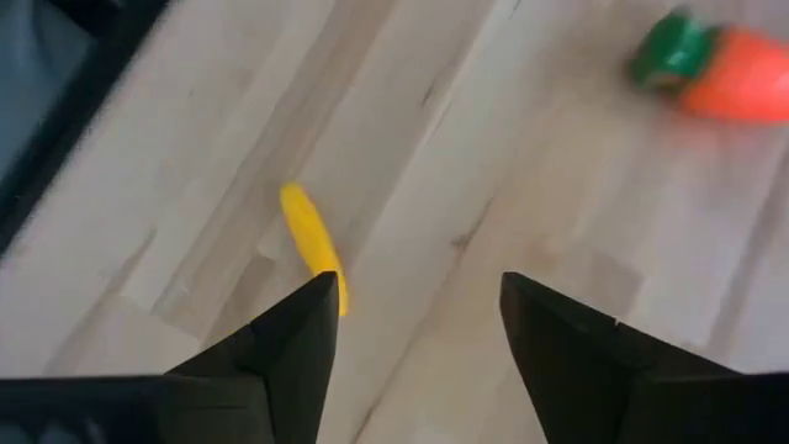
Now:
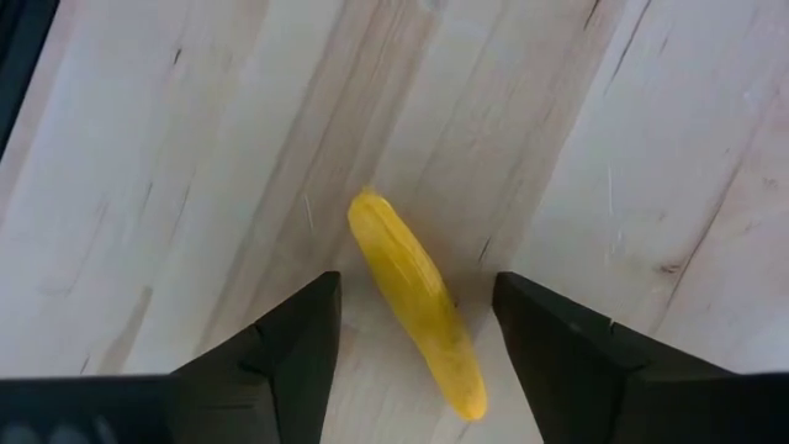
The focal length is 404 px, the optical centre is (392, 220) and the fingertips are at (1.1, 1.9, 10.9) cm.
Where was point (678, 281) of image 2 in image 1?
[464, 250]
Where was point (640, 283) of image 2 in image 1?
[442, 251]
